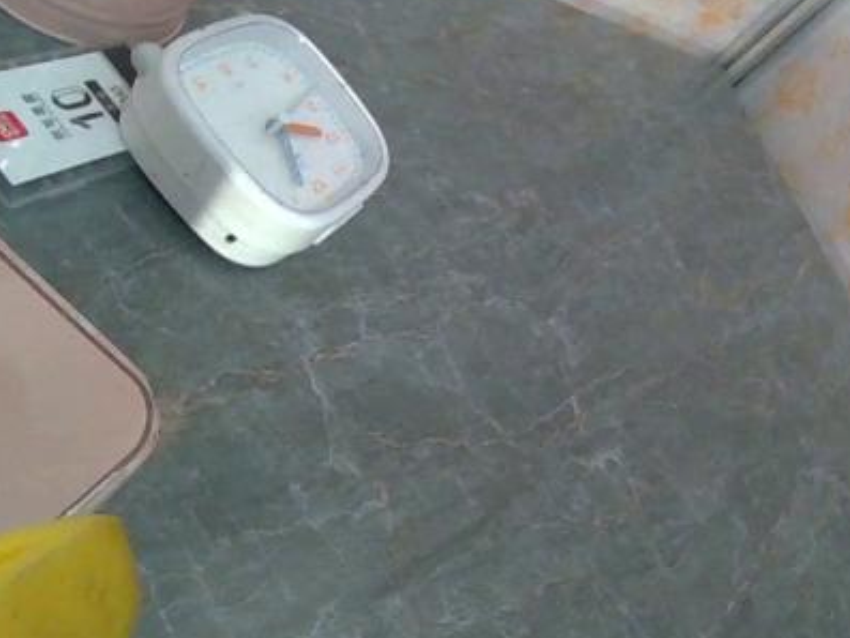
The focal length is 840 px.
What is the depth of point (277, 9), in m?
0.44
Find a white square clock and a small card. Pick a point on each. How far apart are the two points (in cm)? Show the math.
White square clock: pixel (264, 138), depth: about 33.0 cm
Small card: pixel (37, 114), depth: about 30.2 cm
Offset across the image: about 7.4 cm
Depth offset = 33.0 - 30.2 = 2.8 cm
Straight-line distance = sqrt(offset across the image^2 + depth offset^2) = sqrt(7.4^2 + 2.8^2) = 7.9 cm
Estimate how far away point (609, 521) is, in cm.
38.2
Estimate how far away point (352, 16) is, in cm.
47.9
